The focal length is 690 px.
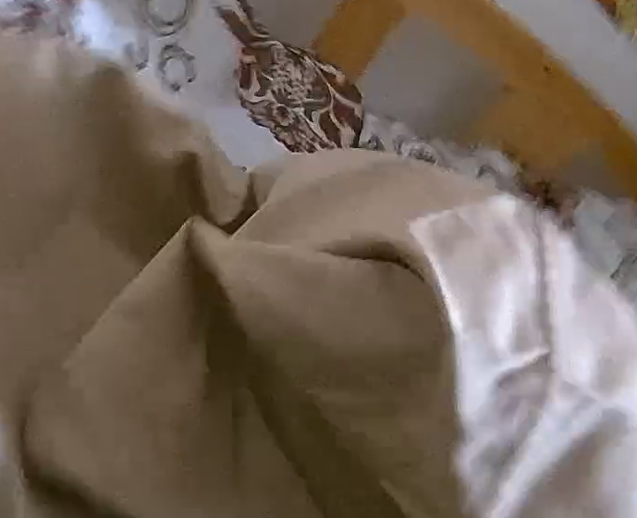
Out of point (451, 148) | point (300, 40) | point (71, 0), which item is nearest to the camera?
point (71, 0)

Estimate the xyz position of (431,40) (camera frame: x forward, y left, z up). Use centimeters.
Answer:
(61.0, -10.9, 20.3)

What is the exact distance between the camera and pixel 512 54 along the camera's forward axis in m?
0.631

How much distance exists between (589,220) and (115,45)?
1.611ft

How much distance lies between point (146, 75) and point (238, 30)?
0.401 feet

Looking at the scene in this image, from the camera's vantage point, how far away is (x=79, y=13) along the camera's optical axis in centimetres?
33.2

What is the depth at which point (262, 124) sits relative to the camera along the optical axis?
0.472 metres

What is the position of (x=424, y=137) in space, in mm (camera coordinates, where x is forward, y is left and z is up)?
(662, -105, 120)

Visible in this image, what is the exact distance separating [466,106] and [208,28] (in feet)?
0.993

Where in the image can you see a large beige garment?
(41,255)

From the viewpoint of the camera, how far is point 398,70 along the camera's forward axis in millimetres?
622

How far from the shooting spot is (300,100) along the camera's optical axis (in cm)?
51.9

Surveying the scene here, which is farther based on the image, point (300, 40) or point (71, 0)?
point (300, 40)

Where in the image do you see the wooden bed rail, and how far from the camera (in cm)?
(466, 6), 58.8 cm

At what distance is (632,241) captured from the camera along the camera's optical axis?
26.40 inches

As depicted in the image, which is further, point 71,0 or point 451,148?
point 451,148

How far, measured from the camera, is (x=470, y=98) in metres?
0.663

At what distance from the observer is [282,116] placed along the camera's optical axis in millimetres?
497

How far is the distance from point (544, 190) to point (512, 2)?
0.197m
